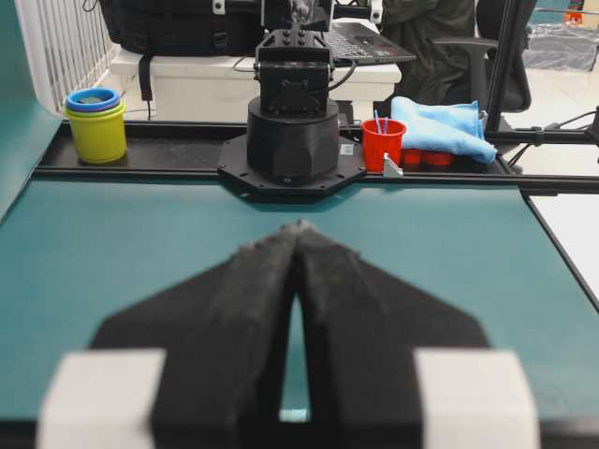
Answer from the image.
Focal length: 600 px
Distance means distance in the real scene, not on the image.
* **the spot at pixel (139, 61) / the spot at pixel (371, 219) distance:** 27 in.
* **straight-line distance the red cup seen at (384, 142) to the spot at pixel (25, 289):** 18 in.
